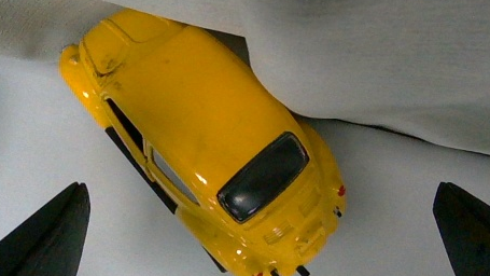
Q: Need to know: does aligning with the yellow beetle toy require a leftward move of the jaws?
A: Yes
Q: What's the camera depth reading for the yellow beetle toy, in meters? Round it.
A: 0.10 m or so.
